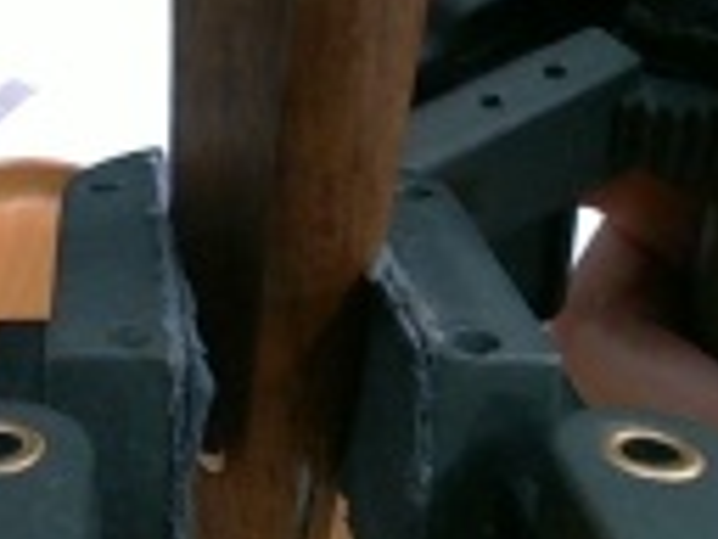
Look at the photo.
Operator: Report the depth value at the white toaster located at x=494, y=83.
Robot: can't see any white toaster
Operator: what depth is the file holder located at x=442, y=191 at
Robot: no file holder in view
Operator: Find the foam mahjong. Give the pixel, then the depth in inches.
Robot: not in view
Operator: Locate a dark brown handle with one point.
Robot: x=322, y=36
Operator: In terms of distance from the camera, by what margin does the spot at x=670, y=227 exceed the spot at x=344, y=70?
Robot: 5.4 inches
